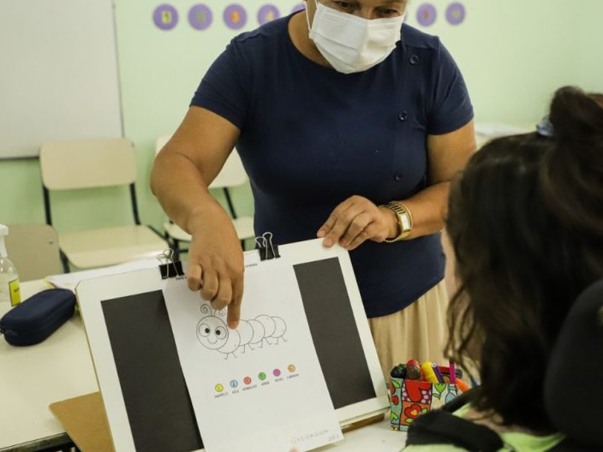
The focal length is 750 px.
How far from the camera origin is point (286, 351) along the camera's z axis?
1.15 metres

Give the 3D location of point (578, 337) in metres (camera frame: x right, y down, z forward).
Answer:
(0.22, 0.09, 0.58)

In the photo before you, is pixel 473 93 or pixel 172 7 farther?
pixel 473 93

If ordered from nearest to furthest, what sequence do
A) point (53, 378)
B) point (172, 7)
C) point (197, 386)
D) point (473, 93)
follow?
point (197, 386) < point (53, 378) < point (172, 7) < point (473, 93)

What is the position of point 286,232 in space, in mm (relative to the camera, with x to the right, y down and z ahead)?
(-29, 13, 1446)

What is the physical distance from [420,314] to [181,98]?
239 cm

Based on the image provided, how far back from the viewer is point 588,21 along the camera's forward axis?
4.13 metres

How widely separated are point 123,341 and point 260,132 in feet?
1.62

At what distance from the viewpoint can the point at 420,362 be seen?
1423 millimetres

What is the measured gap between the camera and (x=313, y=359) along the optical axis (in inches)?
45.9

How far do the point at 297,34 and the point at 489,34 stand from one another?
2.94 m

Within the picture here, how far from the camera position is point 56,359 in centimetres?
148

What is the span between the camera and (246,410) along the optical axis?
3.56 ft

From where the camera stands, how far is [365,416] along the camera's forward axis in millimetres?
1170

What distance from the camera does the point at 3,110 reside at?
3293 millimetres

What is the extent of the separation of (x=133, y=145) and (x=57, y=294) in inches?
76.4

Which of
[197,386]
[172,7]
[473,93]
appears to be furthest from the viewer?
[473,93]

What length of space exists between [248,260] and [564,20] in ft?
11.7

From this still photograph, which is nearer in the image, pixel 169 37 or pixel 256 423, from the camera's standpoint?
pixel 256 423

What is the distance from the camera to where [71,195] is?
3525mm

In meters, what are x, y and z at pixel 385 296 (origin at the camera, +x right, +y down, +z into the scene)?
(0.16, 0.14, 1.42)

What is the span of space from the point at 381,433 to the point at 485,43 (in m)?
3.30

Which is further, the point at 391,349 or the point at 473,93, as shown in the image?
the point at 473,93
